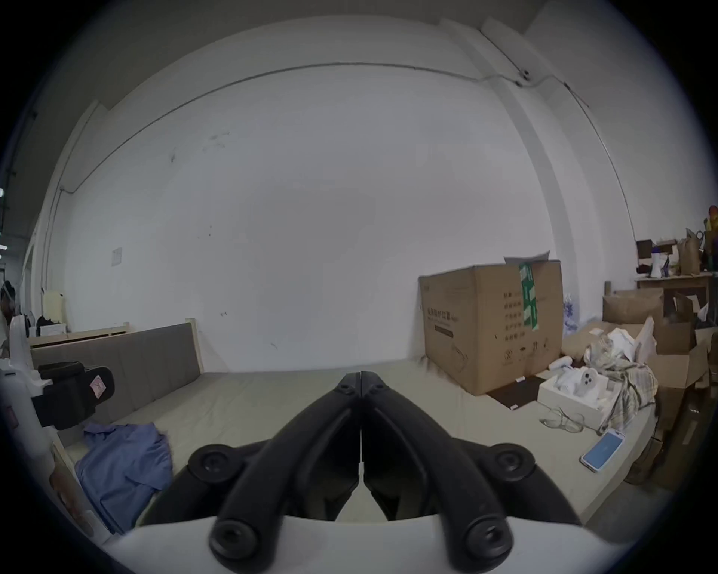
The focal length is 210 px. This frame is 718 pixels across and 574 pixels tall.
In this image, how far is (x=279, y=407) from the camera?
0.74 m

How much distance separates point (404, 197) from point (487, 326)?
3.223 ft

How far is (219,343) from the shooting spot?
46.55 inches

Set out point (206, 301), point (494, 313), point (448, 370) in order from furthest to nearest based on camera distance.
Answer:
point (206, 301)
point (448, 370)
point (494, 313)

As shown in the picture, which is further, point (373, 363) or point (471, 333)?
point (373, 363)

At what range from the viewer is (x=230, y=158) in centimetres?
122.8

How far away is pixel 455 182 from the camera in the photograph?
1.33 meters

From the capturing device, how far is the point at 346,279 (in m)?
1.26

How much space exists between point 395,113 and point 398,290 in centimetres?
143.0

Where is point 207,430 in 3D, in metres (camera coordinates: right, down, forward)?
(-0.538, 0.509, 0.512)

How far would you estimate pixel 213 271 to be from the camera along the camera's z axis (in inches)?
47.12

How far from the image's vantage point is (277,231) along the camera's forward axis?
48.75 inches

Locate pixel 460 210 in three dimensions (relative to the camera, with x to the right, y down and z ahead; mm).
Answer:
(714, -543, 1321)

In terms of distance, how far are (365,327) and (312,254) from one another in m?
0.54

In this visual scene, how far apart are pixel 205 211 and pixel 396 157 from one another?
4.660 ft

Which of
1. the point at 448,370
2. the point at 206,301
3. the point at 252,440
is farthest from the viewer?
the point at 206,301

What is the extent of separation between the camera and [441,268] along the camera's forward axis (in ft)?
4.26

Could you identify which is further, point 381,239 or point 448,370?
point 381,239

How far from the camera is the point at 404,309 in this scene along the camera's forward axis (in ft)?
4.18

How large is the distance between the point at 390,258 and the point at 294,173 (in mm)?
862

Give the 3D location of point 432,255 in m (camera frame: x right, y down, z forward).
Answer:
(0.471, -0.208, 1.298)

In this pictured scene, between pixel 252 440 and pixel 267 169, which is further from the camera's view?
pixel 267 169

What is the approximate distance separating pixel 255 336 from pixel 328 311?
493 millimetres
